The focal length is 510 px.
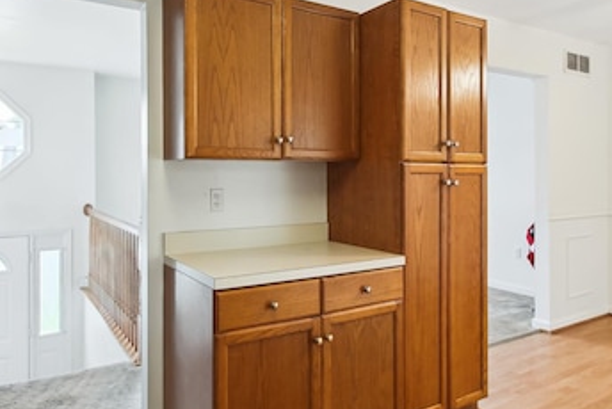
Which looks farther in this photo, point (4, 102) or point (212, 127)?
point (4, 102)

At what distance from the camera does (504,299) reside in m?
5.26

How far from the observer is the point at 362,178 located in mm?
2655

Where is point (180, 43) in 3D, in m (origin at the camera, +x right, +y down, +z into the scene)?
(-0.54, -0.70, 2.15)

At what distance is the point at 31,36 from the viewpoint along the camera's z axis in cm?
447

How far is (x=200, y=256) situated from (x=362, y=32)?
139 centimetres

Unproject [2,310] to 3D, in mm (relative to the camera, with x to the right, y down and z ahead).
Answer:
(-3385, 1154, 6008)

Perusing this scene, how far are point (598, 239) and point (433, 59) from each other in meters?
3.13

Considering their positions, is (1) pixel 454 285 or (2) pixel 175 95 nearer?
(2) pixel 175 95

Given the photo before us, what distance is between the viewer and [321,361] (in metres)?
2.19

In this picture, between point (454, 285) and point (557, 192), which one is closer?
point (454, 285)

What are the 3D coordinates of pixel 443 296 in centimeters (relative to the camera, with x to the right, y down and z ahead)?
(70, 45, 261)

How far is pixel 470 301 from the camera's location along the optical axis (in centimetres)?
273

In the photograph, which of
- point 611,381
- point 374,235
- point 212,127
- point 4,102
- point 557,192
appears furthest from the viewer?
point 4,102

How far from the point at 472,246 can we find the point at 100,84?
5545 millimetres

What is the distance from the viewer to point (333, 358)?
2.24 metres

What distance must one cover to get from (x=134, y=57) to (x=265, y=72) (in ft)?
11.6

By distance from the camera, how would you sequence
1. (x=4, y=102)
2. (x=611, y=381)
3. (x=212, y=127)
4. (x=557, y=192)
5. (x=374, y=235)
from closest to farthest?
(x=212, y=127), (x=374, y=235), (x=611, y=381), (x=557, y=192), (x=4, y=102)

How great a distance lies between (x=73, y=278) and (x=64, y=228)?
0.60 m

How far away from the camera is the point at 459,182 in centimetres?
263

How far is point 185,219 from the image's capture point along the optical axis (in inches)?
99.4

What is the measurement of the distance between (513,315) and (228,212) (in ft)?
10.7

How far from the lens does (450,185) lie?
258 centimetres
